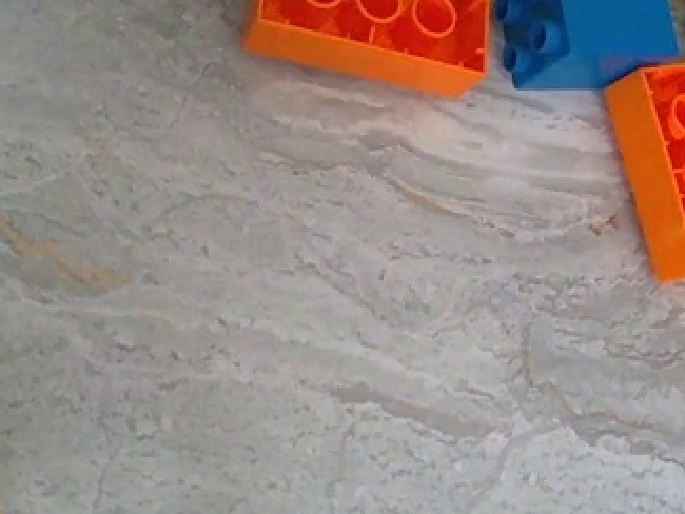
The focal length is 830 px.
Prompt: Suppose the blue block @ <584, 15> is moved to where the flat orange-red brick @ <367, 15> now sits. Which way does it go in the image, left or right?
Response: left

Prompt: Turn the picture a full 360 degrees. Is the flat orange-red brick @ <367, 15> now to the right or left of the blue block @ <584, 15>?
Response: left

